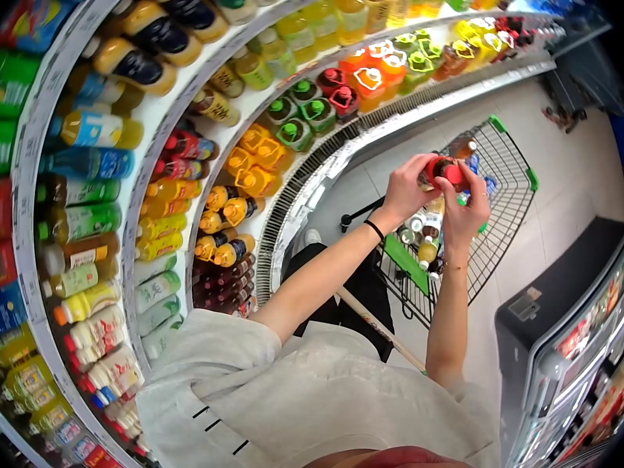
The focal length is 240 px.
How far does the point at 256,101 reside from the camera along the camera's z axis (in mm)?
615

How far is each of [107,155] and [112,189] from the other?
9.8cm

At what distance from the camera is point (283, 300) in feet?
1.267

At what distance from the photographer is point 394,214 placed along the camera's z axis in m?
0.424

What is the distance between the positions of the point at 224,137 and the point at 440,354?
77.9 centimetres

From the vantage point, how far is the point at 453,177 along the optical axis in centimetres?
32.6

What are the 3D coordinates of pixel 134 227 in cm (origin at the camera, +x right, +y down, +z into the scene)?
(-40.9, -1.5, 44.4)

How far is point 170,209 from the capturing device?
610mm

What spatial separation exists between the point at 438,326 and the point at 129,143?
0.701 meters

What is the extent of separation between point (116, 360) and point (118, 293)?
0.684 feet

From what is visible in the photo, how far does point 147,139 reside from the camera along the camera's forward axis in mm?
368

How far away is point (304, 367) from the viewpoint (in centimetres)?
26.2

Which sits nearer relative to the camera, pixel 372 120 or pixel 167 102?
pixel 167 102

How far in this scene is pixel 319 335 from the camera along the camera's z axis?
510 mm

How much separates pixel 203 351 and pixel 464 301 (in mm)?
426

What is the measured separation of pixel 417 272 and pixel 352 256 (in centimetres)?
56.6

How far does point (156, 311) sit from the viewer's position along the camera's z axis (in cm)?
65.3

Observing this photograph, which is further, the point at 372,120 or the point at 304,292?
the point at 372,120

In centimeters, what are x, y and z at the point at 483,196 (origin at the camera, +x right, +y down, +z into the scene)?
(27.1, -5.9, 30.4)

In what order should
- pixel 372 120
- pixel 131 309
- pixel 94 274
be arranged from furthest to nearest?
pixel 372 120 → pixel 131 309 → pixel 94 274

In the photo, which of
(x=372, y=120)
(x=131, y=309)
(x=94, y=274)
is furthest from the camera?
(x=372, y=120)

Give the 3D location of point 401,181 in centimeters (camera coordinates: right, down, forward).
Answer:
(16.0, -9.3, 40.1)
